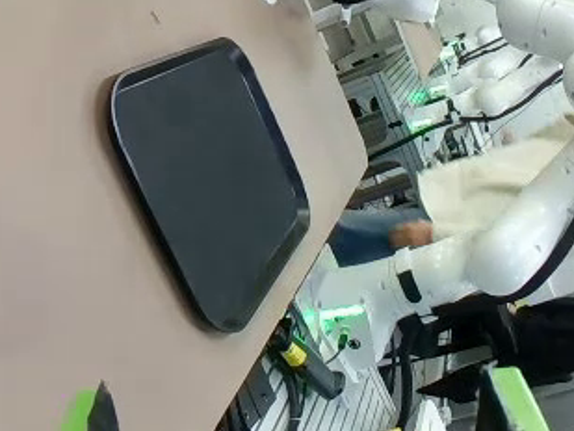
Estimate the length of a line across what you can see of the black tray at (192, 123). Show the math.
Actual size ≈ 25.8 cm
Edges: (162, 62), (266, 290)
Size in pixels = √((266 - 162)² + (290 - 62)²) = 251 px
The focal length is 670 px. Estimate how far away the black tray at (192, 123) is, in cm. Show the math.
Distance from the camera = focal length × actual size / size in pixels = 670 × 25.8 / 251 = 68.9 cm
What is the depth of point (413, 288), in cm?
111.4
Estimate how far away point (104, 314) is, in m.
0.471
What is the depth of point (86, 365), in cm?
43.5
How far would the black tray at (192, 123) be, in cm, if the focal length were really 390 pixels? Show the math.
Distance from the camera = focal length × actual size / size in pixels = 390 × 25.8 / 251 = 40.1 cm
